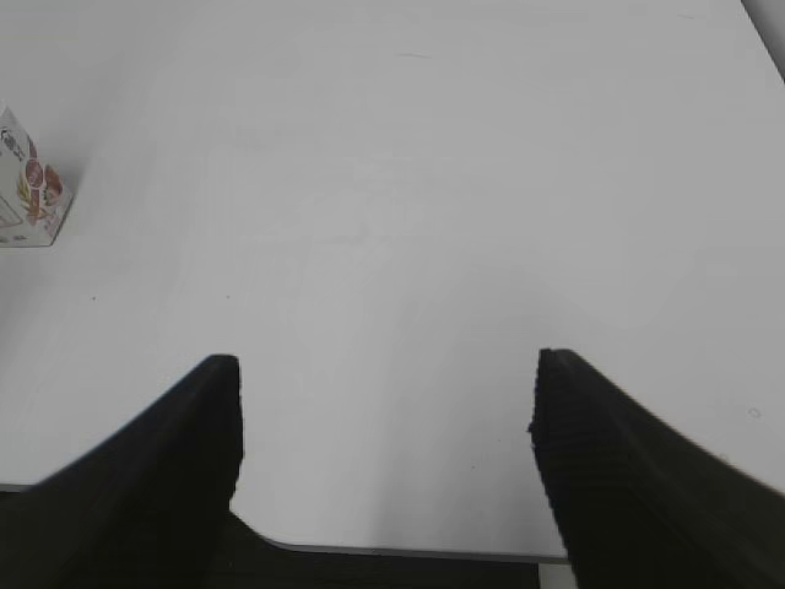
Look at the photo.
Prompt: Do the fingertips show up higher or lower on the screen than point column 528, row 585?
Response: Higher

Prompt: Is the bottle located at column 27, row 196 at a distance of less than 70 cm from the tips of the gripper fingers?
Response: Yes

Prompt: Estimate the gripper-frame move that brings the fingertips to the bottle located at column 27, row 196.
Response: Left by 23.0 cm, down by 4.6 cm and forward by 28.6 cm

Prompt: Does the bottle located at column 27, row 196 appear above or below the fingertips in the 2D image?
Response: Above

